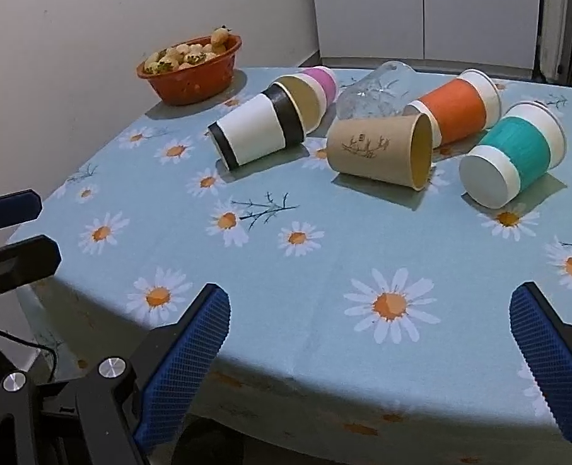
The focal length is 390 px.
Compare the depth of the surface at (229, 351) and the surface at (88, 13); which is closer to the camera?
The surface at (229, 351).

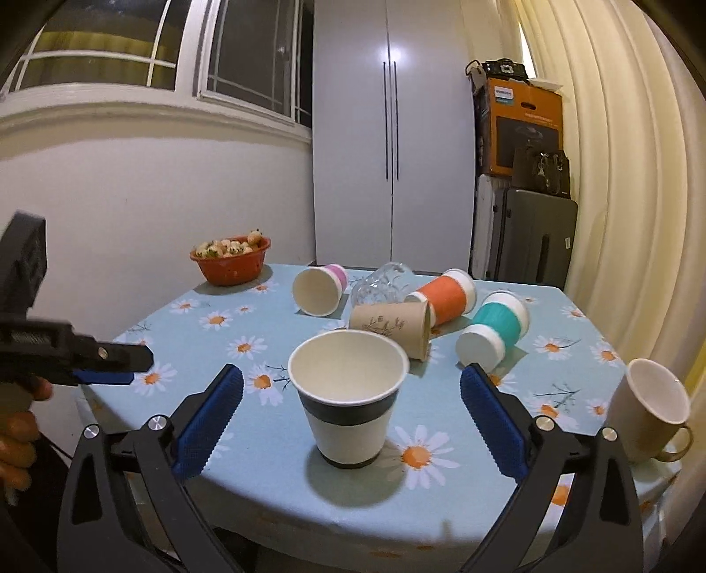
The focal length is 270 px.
Compare the depth of the surface at (458, 155) and the surface at (281, 429); which is closer to the camera?
The surface at (281, 429).

